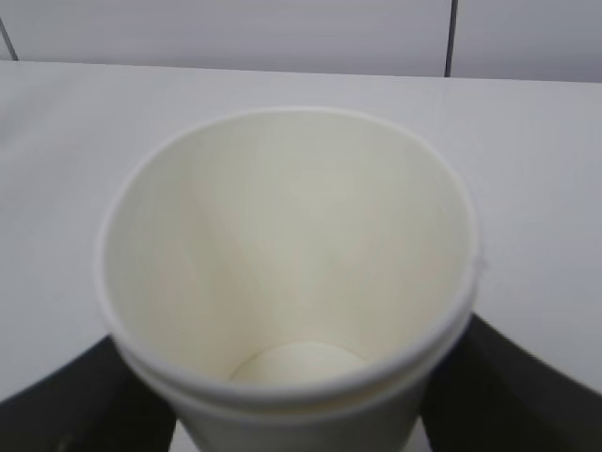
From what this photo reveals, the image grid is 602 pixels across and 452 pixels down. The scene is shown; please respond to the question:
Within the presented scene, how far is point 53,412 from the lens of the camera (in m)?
0.065

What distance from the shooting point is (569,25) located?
30.3 centimetres

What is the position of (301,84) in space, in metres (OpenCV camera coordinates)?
(-0.001, -0.093, 0.343)

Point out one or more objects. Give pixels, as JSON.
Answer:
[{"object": "cup", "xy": [283, 265]}]

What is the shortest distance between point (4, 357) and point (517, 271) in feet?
0.652

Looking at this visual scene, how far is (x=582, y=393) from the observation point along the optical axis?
0.068 metres

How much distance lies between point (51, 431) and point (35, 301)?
0.156 metres

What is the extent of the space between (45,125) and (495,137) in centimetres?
30.0

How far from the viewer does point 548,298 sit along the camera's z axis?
0.170m

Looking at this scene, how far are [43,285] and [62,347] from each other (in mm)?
40

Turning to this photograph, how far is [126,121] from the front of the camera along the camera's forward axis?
12.71 inches

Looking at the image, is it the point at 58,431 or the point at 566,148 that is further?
the point at 566,148

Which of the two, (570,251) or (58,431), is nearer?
(58,431)

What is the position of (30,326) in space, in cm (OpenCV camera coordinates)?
(-10.8, 4.7, 18.5)

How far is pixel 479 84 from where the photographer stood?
1.029 feet

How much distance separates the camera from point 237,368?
14.4 cm

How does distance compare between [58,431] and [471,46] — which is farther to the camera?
[471,46]

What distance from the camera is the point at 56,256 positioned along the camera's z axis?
0.217 metres
